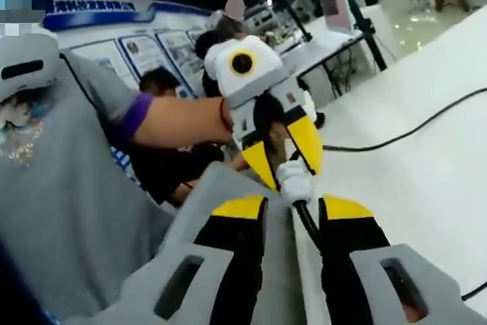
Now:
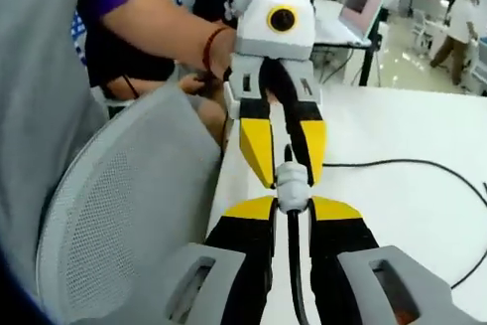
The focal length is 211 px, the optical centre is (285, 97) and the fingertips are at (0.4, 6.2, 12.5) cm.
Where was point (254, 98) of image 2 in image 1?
[250, 132]
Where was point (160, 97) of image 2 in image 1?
[208, 178]
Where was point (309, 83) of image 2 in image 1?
[293, 94]
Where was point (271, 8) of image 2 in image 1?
[228, 61]
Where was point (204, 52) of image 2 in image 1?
[222, 122]
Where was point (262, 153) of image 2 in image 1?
[262, 169]
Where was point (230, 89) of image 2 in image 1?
[235, 137]
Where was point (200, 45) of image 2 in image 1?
[216, 118]
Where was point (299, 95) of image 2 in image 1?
[284, 108]
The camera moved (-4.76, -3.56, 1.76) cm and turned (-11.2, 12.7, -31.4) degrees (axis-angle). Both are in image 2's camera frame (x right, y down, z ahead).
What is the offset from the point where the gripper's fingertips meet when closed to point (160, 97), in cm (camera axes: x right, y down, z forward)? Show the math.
In image 1: (208, 178)
Lens distortion: too large to triangulate
Depth ≈ 26.7 cm
Right of the camera ≈ -18.1 cm
Down from the camera ≈ 0.1 cm
From the fingertips = (right, down, depth) − fingertips = (-18.1, 0.1, 26.7) − (0.4, 6.2, 12.5) = (-18.5, -6.1, 14.2) cm
Is that point where the fingertips would close? no
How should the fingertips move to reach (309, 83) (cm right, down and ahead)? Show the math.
In image 1: (293, 94)
Lens distortion: small
Corrected for the turn = (293, 94) rotated by (11.2, -12.7, 31.4) degrees = (260, 46)
Parallax in x = 260 − 309 = -49 px
Pixels from centre = 260 − 285 = -25 px
Depth = (focal length × move right − pixels from centre × move ahead) ÷ parallax = (211 × (-4.76) − (-25) × 1.76) ÷ (-49) = (-1004.36 − (-44)) ÷ (-49) = -960.36 ÷ (-49) = 19.6 cm
Right of the camera = (x − centre x) × depth ÷ focal length = (309 − 285) × 19.6 ÷ 211 = 2.2 cm
Down from the camera = (y − centre y) × depth ÷ focal length = (83 − 97) × 19.6 ÷ 211 = -1.3 cm
From the fingertips = (right, down, depth) − fingertips = (2.2, -1.3, 19.6) − (0.4, 6.2, 12.5) = (1.8, -7.5, 7.1) cm
Is that point where the fingertips would close? no
